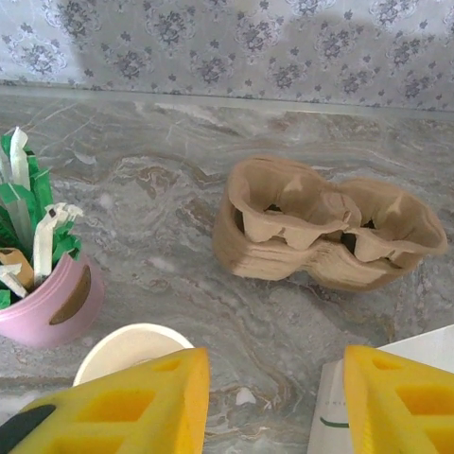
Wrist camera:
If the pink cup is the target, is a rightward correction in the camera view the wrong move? yes
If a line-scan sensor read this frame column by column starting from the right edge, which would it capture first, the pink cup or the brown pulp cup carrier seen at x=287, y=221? the brown pulp cup carrier
